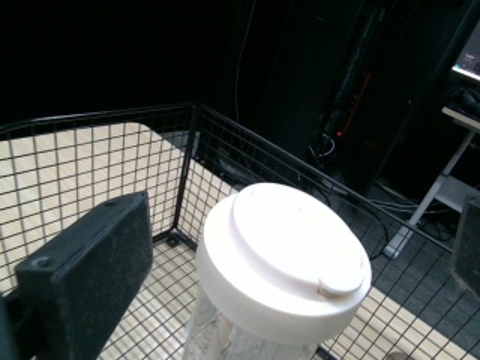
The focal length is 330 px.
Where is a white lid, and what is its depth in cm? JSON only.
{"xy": [287, 260], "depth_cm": 13.7}
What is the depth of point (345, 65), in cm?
153.9
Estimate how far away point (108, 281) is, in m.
0.070
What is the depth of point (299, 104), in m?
1.556
